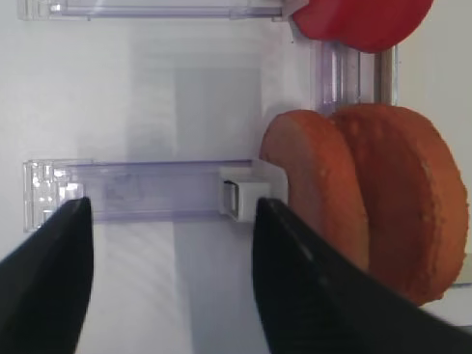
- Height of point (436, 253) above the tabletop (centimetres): 10
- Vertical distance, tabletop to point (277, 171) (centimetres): 5
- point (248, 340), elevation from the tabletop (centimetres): 0
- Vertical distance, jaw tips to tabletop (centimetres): 15
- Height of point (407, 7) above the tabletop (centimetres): 7
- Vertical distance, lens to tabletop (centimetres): 26
